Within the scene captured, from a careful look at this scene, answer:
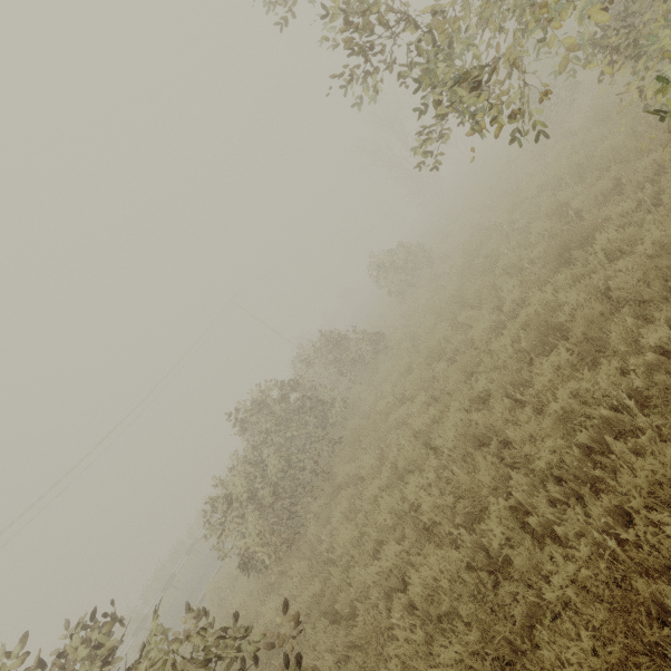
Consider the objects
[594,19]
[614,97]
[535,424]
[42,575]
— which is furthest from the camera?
[42,575]

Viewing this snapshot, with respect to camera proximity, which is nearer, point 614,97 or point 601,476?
point 601,476

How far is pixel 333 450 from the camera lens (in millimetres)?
11206

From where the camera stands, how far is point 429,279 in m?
15.6

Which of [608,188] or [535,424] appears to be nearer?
[535,424]

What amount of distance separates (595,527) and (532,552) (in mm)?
626

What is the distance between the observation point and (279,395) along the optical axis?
39.6 feet

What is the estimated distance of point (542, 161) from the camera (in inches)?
482

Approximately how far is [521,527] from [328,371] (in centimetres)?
1037

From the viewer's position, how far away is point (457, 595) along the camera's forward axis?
13.5 feet

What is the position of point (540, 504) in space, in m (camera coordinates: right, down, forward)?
(2.17, 1.79, 3.79)

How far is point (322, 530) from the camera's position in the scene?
26.3 feet

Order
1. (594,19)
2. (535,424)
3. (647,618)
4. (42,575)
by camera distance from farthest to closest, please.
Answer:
(42,575), (535,424), (594,19), (647,618)

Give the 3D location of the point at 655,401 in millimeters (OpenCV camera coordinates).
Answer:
(3145, 652, 3486)

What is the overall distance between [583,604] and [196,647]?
5.00m

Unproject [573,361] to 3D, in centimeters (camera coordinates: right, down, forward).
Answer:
(316, 35, 472)

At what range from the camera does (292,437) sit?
1170cm

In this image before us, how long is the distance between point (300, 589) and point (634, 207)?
926cm

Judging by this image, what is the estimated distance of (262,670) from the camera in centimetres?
655

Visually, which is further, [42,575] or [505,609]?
[42,575]

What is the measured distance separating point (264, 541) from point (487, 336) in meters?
7.02
